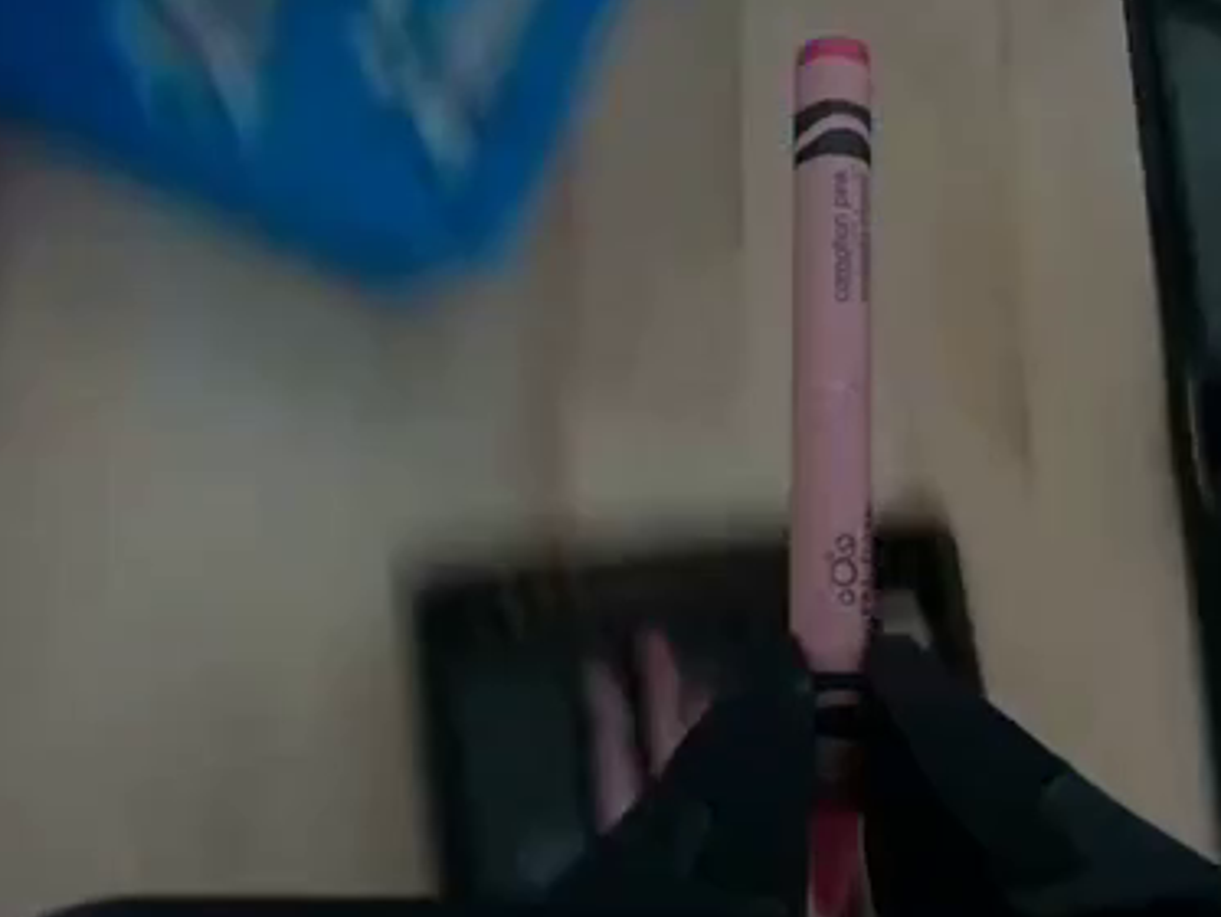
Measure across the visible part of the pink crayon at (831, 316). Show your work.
True size ≈ 6.5 cm
Edges: (831, 37), (831, 673)
Size in the image = 673 - 37 = 636 px
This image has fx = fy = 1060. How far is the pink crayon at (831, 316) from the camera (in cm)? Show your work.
Depth = focal length × true size / size in the image = 1060 × 6.5 / 636 = 10.8 cm
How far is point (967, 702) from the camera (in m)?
0.09
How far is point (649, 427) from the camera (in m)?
0.26
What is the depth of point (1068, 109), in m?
0.34
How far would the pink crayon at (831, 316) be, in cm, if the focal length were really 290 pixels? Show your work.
Depth = focal length × true size / size in the image = 290 × 6.5 / 636 = 3.0 cm
